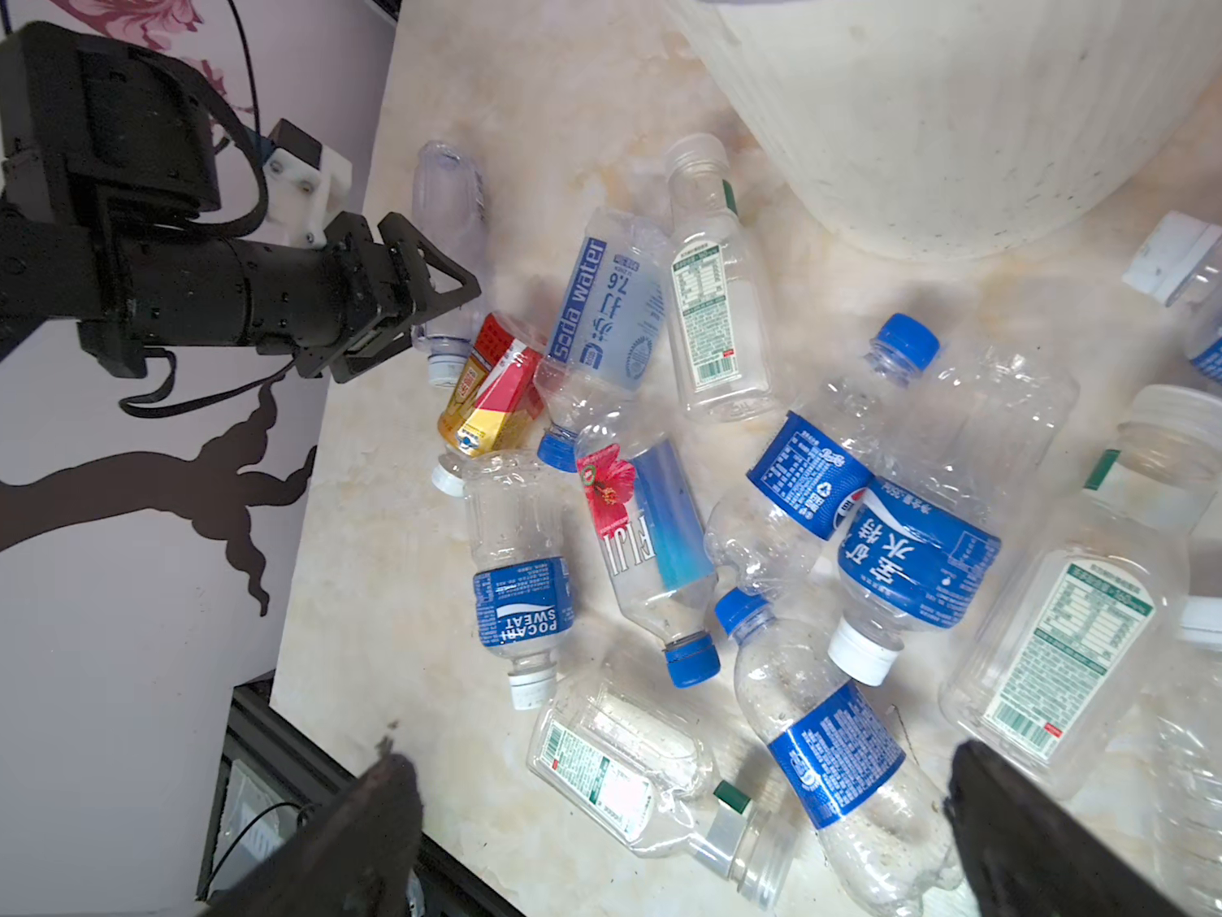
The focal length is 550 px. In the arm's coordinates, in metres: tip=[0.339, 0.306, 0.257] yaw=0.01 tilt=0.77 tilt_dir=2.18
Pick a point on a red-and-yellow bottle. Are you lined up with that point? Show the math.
Red-and-yellow bottle: pixel (487, 397)
Spot straight below the gripper: (869, 627)
Error right in the picture ≈ -0.247 m
Error up in the picture ≈ 0.135 m
Picture right, in the arm's axes = (cos(yaw), sin(yaw)) = (cos(0.01), sin(0.01)) = (1.000, 0.010)
Picture up, in the arm's axes = (-sin(yaw), cos(yaw)) = (-0.010, 1.000)
Move = error right × picture right + error up × picture up = -0.247 × (1.000, 0.010) + 0.135 × (-0.010, 1.000) = (-0.248, 0.133) m
Target = tip + move = (0.339, 0.306) + (-0.248, 0.133) = (0.091, 0.439) m
Length of the move = √((-0.248)² + 0.133²) = 0.281 m
Lined up (within 0.02 m)? 0.281 ≥ 0.02, so no
